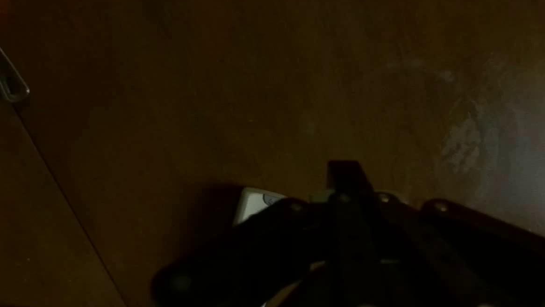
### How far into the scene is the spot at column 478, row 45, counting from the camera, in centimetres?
29 cm

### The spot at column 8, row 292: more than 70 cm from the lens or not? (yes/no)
no

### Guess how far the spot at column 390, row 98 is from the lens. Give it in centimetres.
29 cm

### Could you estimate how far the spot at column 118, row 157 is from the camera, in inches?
11 in

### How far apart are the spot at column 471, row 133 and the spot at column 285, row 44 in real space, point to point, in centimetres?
18 cm

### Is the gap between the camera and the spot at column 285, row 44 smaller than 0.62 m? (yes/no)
yes

